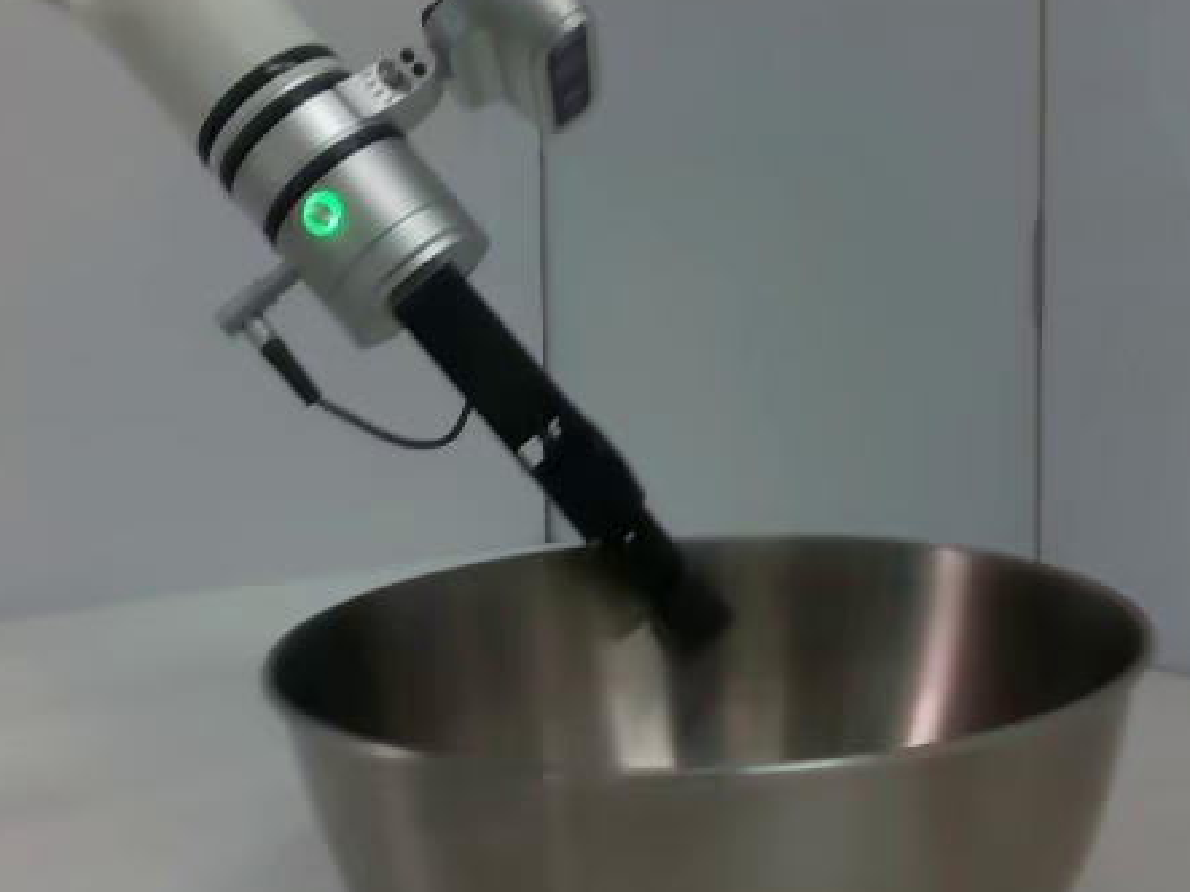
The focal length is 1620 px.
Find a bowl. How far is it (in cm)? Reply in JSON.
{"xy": [777, 853], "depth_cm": 33.2}
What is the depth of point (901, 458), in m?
0.844
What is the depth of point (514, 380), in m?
0.504
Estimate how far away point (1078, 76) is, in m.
0.728
